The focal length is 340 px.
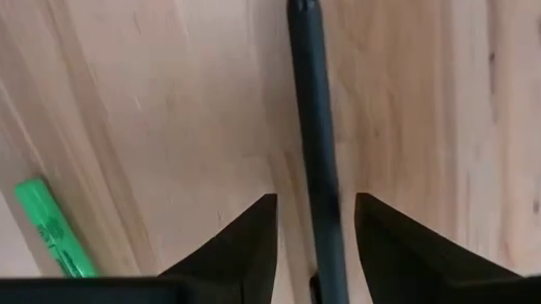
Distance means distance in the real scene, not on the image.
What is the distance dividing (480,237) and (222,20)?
113 millimetres

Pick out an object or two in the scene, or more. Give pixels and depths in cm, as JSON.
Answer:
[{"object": "green pen", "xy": [54, 226], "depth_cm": 13.0}, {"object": "black pen", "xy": [313, 118], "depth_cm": 10.3}]

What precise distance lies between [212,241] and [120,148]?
0.224ft

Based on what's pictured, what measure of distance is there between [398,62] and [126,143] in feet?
0.31

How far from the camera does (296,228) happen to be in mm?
122

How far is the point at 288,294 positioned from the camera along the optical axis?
0.13 m

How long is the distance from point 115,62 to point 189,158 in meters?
0.04

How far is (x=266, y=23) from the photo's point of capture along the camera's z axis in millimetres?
101

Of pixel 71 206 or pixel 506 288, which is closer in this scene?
pixel 506 288

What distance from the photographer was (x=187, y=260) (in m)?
0.07

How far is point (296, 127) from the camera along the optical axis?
0.11m

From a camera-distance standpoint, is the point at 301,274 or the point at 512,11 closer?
the point at 512,11

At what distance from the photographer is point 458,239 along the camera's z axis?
0.380ft

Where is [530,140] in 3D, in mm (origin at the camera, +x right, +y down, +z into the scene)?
(82, -4, 102)

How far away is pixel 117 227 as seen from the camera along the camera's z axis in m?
0.14

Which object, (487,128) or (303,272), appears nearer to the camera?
(487,128)

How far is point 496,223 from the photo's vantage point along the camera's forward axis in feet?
0.37

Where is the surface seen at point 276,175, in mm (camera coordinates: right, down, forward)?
(2, 8, 117)
